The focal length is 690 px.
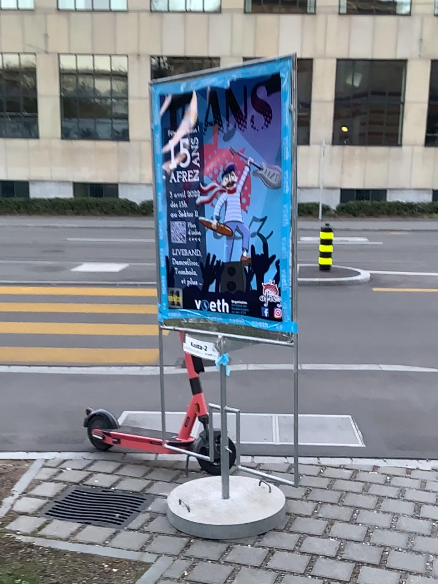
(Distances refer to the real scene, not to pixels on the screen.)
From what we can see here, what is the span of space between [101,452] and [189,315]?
1.42m

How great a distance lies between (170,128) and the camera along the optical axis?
11.8 feet

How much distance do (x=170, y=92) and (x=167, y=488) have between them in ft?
7.02

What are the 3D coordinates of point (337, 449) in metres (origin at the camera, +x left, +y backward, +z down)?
(-0.78, -4.52, 1.03)

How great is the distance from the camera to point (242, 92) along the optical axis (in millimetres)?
3263

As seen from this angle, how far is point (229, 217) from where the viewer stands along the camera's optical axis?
3403mm

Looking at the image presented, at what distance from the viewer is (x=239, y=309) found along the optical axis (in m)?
3.43

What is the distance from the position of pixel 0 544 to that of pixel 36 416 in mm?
1471

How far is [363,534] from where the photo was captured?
10.8ft

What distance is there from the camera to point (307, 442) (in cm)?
464

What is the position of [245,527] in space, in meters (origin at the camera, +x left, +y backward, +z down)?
(-0.13, -3.31, 1.14)

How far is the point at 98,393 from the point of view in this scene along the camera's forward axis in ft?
15.2

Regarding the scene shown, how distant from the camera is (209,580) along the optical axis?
9.47 ft

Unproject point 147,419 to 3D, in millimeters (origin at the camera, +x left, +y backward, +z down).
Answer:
(478, -4626, 855)

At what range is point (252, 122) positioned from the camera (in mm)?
3244
